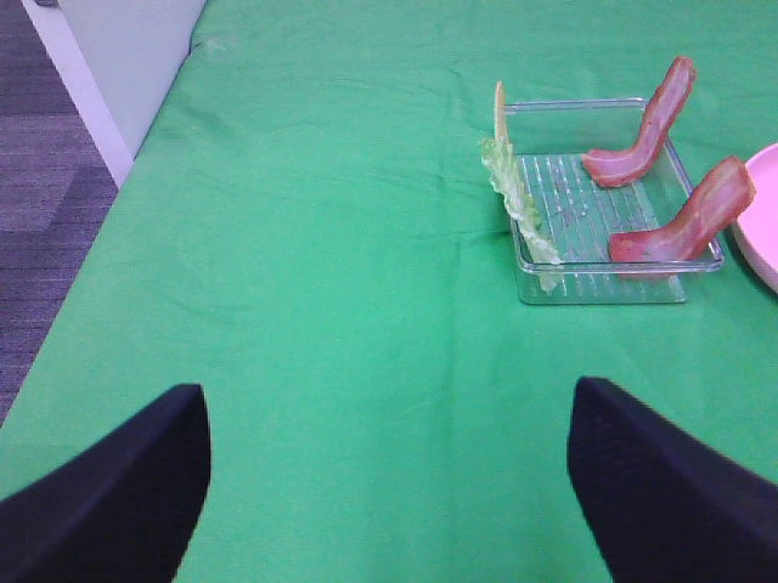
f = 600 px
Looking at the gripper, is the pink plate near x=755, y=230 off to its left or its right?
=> right
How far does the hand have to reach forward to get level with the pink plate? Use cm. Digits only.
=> 33.0
